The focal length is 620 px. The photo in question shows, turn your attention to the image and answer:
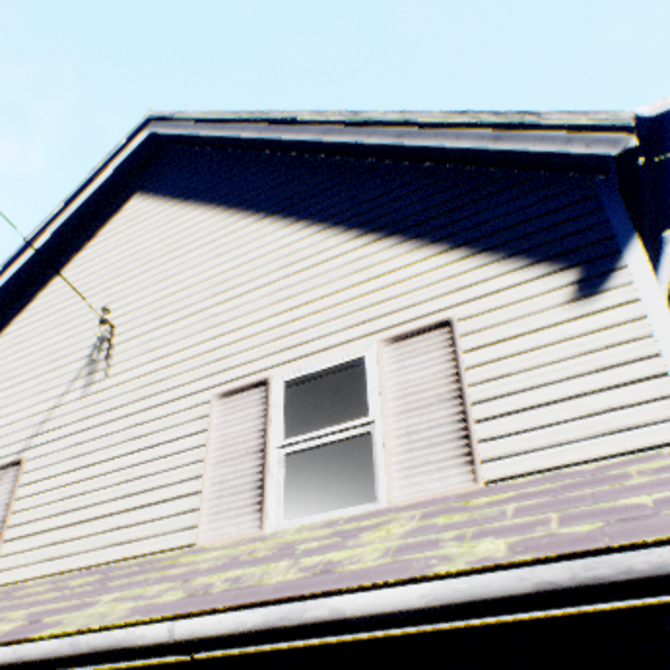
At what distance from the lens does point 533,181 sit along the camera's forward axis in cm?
588

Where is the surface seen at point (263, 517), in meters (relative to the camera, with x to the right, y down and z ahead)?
(-0.59, 1.49, 4.86)

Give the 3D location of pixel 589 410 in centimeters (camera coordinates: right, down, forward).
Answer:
(170, 53, 428)

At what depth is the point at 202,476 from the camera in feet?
17.8

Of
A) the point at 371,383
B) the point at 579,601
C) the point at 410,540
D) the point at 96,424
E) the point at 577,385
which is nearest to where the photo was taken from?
the point at 579,601

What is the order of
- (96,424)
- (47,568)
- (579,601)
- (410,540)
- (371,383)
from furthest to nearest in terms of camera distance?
(96,424) > (47,568) > (371,383) > (410,540) > (579,601)

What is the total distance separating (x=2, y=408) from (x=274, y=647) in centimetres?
623

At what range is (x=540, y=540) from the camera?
9.16 ft

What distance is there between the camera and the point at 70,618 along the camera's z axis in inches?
146

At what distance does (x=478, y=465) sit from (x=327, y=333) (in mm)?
2079

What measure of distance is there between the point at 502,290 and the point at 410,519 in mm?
2220

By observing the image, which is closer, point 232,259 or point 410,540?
point 410,540

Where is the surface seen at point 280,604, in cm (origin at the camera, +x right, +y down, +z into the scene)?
(-28, 137, 297)

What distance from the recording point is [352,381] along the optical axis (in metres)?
6.98

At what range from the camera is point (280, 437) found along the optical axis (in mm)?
5333

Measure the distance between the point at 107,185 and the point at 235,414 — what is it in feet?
16.9

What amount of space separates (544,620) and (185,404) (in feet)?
14.3

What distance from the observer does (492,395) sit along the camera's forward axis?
4.69 metres

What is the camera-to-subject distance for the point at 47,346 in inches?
317

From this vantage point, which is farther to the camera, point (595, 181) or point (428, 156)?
point (428, 156)

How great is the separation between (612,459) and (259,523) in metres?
2.62

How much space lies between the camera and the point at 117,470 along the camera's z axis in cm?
600

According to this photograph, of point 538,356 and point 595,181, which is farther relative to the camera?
point 595,181
